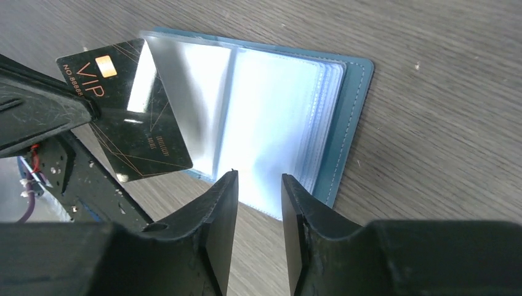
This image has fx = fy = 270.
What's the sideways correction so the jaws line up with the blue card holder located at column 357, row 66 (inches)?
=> right by 2.1 in
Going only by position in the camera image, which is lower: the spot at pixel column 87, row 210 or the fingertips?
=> the spot at pixel column 87, row 210
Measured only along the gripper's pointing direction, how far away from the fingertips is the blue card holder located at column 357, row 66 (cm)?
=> 4.0 cm
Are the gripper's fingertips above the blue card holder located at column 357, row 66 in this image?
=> no
